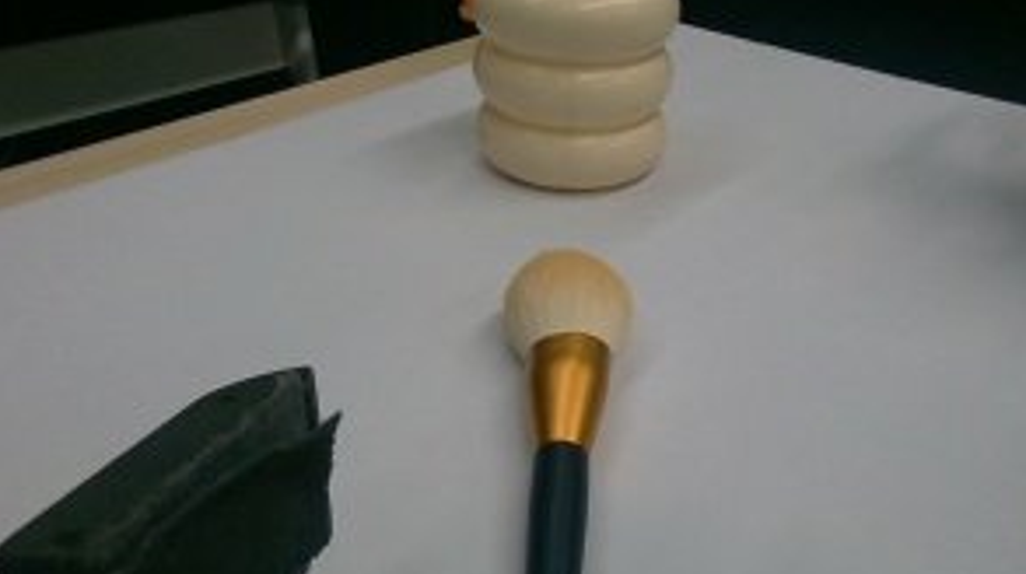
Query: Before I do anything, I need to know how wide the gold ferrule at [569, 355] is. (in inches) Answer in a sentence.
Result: The physical width of the gold ferrule at [569, 355] comes out to 0.9 in.
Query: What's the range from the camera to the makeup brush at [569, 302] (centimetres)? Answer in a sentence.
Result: Relative to the camera, the makeup brush at [569, 302] sits at a depth of 26.7 cm.
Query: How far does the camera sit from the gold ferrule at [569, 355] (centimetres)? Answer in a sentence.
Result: The gold ferrule at [569, 355] sits 25.4 cm from the camera.
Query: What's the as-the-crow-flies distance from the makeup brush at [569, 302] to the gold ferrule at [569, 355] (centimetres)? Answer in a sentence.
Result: The gold ferrule at [569, 355] lies at a distance from the makeup brush at [569, 302] of about 2.2 cm.
